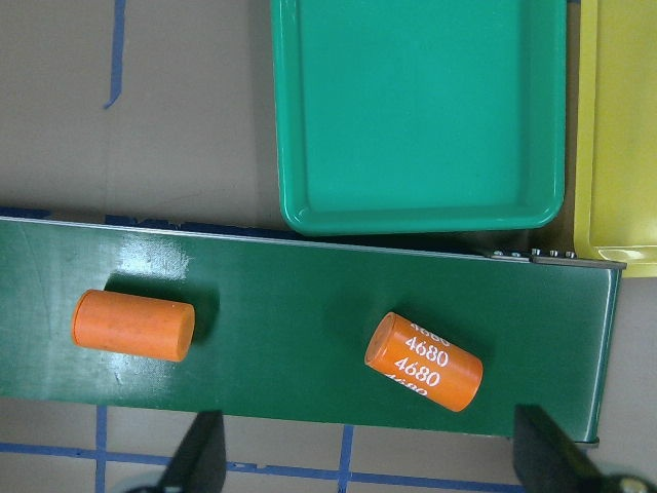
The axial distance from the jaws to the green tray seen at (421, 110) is 29.4 centimetres.
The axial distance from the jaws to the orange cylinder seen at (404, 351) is 20.1 centimetres.
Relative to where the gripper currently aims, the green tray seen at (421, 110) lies 7.0 centimetres to the right and 15.0 centimetres up.
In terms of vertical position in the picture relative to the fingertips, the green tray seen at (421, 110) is further up.
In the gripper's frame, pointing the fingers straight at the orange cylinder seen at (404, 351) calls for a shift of 4.4 centimetres to the right and 4.5 centimetres down.
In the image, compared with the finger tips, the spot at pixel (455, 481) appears lower.
